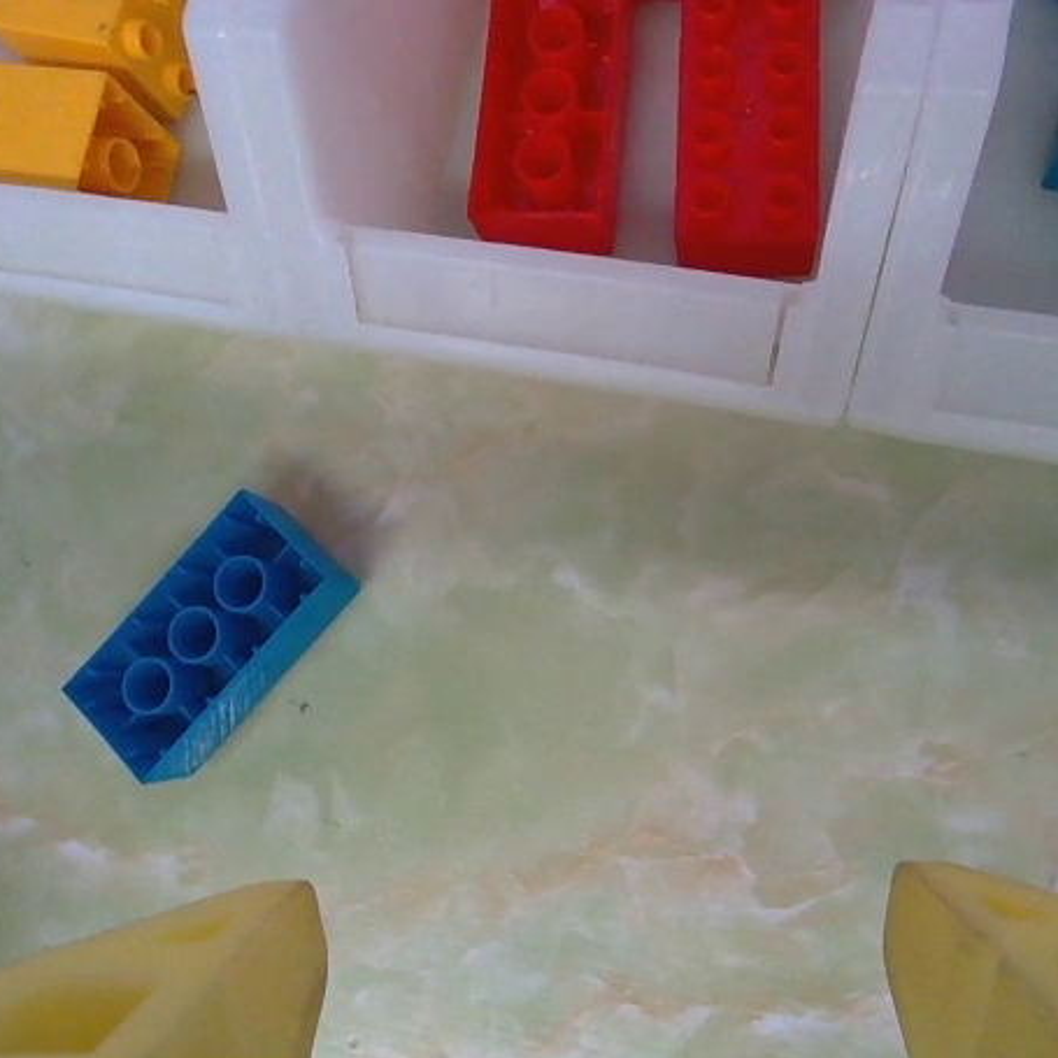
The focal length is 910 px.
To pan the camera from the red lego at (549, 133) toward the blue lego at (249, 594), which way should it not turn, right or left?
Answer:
Right.
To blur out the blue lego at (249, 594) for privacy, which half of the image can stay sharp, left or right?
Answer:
Right.
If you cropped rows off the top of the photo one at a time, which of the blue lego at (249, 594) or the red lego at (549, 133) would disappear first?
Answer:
The red lego.
